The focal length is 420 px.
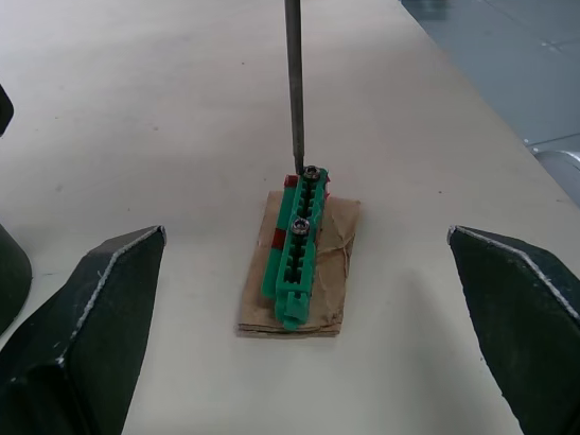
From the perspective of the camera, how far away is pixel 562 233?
0.420 ft

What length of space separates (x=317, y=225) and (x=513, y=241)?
0.161ft

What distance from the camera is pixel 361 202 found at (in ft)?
0.450

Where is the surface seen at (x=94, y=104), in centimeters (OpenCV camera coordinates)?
(-8.8, -5.1, 18.4)

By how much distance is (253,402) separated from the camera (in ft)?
0.323

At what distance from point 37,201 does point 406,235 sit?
0.413 ft

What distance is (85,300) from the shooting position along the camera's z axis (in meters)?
0.064

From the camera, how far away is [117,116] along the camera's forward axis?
177 millimetres

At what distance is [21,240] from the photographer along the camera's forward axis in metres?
0.133

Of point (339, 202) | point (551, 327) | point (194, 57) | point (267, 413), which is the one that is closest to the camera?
point (551, 327)

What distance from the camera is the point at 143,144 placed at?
16.3cm

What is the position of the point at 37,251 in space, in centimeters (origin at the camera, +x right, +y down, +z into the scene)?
(-8.1, 1.1, 13.0)

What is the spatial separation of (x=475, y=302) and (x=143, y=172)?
11.7cm

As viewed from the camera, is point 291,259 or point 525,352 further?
point 291,259

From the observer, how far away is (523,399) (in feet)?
0.245

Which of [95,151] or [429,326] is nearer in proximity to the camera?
[429,326]

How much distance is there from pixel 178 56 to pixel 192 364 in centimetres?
16.2

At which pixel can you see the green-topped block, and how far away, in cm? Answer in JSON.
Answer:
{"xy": [297, 248], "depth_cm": 11.3}
